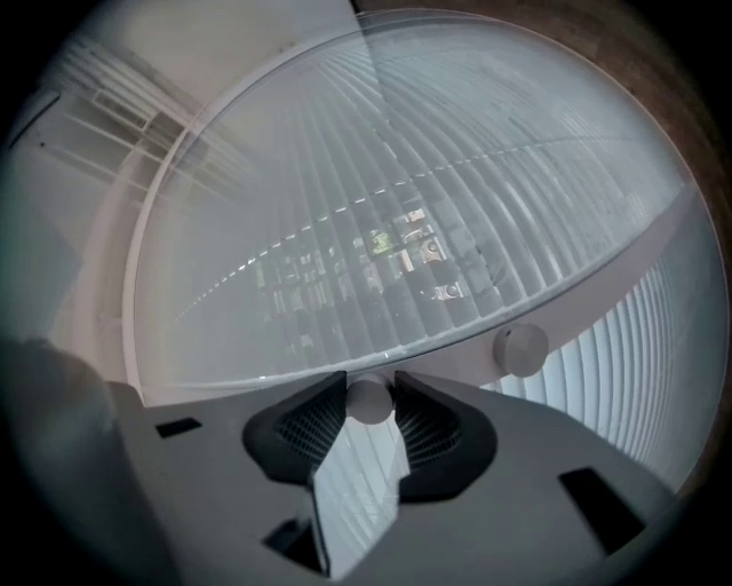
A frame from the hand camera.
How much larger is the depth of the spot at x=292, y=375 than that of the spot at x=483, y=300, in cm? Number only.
3.5

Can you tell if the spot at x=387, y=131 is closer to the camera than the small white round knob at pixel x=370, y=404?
No.

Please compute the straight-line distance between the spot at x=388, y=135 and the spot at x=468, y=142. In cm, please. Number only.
9.6

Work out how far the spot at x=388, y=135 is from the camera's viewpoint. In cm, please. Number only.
17.2

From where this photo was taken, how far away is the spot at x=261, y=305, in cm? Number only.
18.5

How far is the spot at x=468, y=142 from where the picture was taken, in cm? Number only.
14.3

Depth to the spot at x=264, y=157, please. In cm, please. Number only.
23.5

